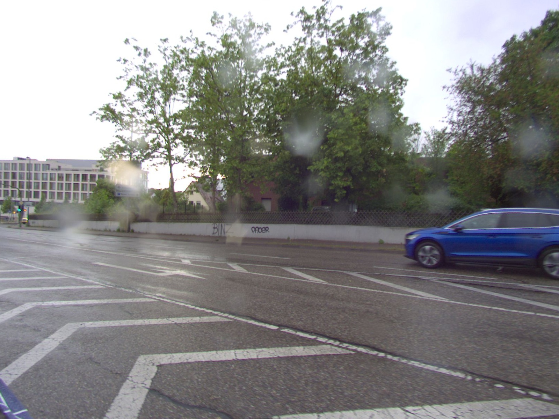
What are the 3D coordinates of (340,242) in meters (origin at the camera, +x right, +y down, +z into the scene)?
(3.01, 1.61, 17.54)

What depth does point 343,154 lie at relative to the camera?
15.6 metres

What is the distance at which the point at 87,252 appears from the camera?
45.8ft

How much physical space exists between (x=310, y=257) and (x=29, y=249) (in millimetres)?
13000

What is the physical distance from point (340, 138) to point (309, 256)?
5.81 meters

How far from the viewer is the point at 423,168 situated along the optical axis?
709 inches

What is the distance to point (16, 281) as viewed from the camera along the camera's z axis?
767 cm

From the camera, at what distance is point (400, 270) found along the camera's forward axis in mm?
9468

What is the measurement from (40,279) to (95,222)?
31.1m

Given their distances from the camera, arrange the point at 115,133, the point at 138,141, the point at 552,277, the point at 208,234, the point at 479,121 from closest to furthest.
1. the point at 552,277
2. the point at 479,121
3. the point at 208,234
4. the point at 138,141
5. the point at 115,133

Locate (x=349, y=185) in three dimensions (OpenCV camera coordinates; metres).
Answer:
(3.23, -1.10, 16.35)

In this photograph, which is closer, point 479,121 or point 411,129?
point 479,121

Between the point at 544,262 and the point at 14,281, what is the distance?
12021mm

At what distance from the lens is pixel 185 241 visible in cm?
2138

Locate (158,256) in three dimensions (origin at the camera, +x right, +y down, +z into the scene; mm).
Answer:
(-4552, 1706, 12967)

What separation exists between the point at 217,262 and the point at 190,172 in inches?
692

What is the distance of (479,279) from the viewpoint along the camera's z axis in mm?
8920

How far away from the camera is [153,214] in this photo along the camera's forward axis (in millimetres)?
27941

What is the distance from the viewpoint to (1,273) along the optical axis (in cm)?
881

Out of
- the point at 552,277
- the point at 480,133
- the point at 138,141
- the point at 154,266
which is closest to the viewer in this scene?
the point at 552,277

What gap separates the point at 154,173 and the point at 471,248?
22361mm

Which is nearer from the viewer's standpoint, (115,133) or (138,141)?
(138,141)

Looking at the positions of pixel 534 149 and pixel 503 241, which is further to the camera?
pixel 534 149
